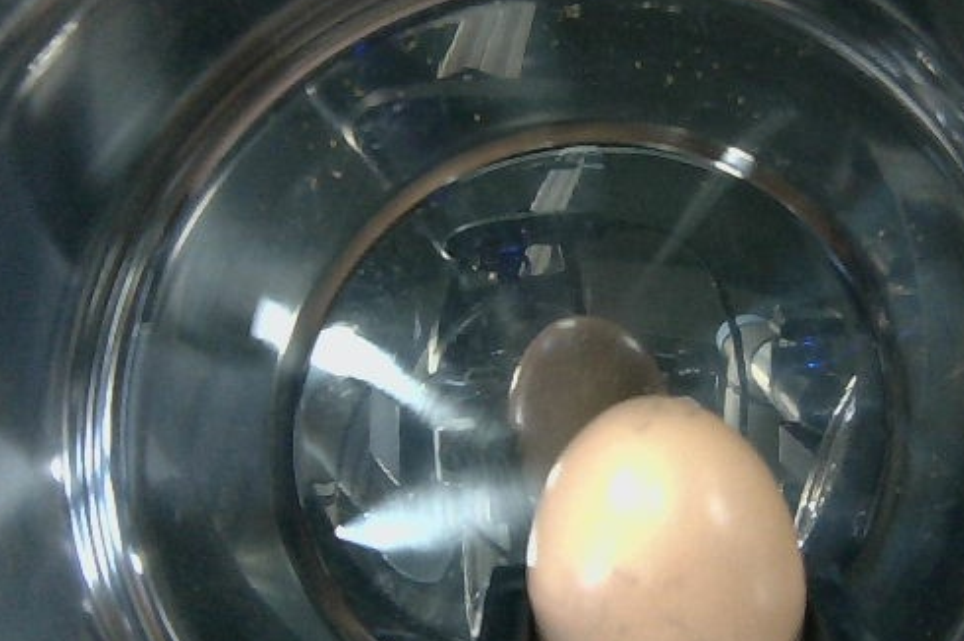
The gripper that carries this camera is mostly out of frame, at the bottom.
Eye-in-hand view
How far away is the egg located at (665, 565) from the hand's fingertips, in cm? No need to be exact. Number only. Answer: 4
